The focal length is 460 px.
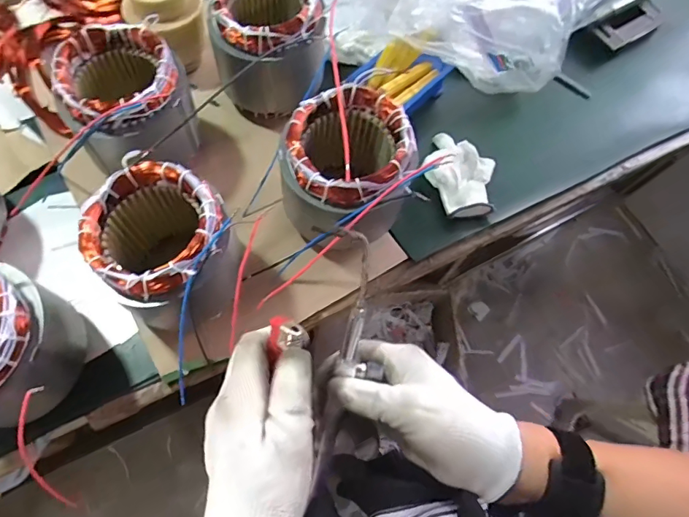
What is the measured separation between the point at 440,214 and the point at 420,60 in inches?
9.95

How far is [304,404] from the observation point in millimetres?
244

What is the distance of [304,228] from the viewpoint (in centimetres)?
59.8

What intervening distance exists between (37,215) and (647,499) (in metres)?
0.715

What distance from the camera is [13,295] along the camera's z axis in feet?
1.344

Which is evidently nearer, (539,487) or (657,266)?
(539,487)

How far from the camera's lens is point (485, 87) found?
733mm

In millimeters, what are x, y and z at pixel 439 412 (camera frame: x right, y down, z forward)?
(56, 92, 282)

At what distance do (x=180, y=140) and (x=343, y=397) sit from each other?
460 mm

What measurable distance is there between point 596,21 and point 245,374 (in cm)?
85.0

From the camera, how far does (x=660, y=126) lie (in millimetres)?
770

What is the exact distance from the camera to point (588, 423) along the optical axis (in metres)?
1.453

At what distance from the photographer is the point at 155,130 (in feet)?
1.835

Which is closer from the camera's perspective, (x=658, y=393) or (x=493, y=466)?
(x=493, y=466)

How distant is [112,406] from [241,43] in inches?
18.81

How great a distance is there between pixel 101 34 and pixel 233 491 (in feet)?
1.851

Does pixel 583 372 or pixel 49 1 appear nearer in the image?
pixel 49 1

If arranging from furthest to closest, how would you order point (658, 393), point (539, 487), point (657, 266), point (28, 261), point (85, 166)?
point (657, 266) → point (658, 393) → point (85, 166) → point (28, 261) → point (539, 487)

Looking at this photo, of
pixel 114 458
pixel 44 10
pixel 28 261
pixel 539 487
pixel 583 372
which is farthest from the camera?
pixel 583 372

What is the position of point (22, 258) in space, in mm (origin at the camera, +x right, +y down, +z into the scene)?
(-433, 1, 581)

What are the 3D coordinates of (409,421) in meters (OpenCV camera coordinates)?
(0.039, 0.100, 0.287)

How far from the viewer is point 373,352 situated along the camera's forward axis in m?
0.322

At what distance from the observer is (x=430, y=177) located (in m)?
0.677
